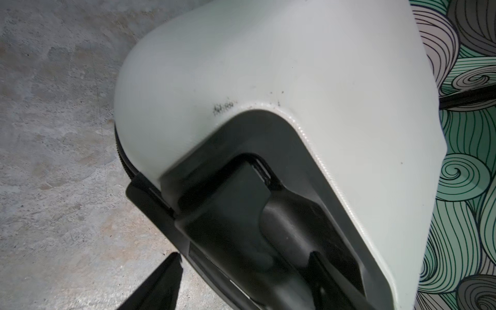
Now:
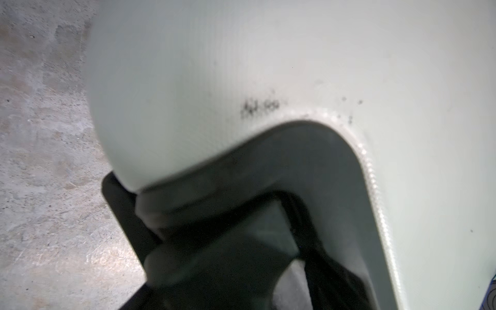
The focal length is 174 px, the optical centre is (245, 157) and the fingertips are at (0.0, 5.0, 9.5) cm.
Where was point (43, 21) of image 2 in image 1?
[38, 43]
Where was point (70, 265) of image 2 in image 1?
[36, 270]
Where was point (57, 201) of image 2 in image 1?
[30, 201]
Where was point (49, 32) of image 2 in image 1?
[42, 52]
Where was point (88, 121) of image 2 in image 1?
[71, 126]
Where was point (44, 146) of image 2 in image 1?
[24, 147]
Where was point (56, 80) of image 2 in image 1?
[43, 90]
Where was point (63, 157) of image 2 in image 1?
[42, 158]
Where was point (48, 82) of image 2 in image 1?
[36, 91]
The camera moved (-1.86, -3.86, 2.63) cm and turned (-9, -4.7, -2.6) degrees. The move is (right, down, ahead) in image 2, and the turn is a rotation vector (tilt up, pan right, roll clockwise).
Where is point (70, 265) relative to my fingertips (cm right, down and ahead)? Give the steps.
In image 1: (36, 270)
Lens distortion: small
Without the rotation = (36, 270) rotated by (9, 4.7, 2.6) degrees = (78, 220)
Shift in y = 220 − 265 = -45 px
Pixels from centre = 220 − 157 = 63 px
Depth = (focal length × move down − pixels from centre × move ahead) / shift = (174 × (-3.86) − 63 × 2.63) / (-45) = (-671.64 − 165.69) / (-45) = -837.33 / (-45) = 18.6 cm
Right of the camera ≈ -18.8 cm
Down from the camera ≈ 10.9 cm
Offset = (right, down, depth) − fingertips = (-18.8, 10.9, 18.6) − (0.0, 5.0, 9.5) = (-18.8, 5.9, 9.1) cm
Would the fingertips close on that exact spot? no
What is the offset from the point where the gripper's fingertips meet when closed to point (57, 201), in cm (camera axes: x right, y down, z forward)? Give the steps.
In image 1: (30, 201)
Lens distortion: small
Without the rotation = (30, 201) rotated by (9, 4.7, 2.6) degrees = (66, 162)
Shift in y = 162 − 201 = -39 px
Pixels from centre = 162 − 157 = 5 px
Depth = (focal length × move down − pixels from centre × move ahead) / shift = (174 × (-3.86) − 5 × 2.63) / (-39) = (-671.64 − 13.15) / (-39) = -684.79 / (-39) = 17.6 cm
Right of the camera ≈ -19.1 cm
Down from the camera ≈ 4.2 cm
Offset = (right, down, depth) − fingertips = (-19.1, 4.2, 17.6) − (0.0, 5.0, 9.5) = (-19.1, -0.8, 8.1) cm
Would the fingertips close on that exact spot? no
